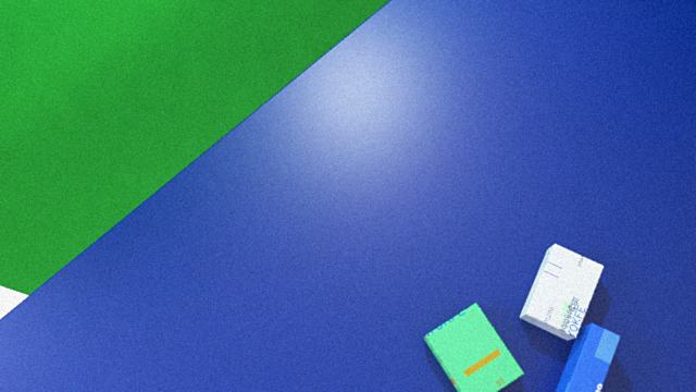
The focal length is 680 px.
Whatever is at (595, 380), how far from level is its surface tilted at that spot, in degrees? 0
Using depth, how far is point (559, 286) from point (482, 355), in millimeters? 90
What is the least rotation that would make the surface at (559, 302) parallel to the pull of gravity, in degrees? 90
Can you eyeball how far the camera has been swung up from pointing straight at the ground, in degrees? 17
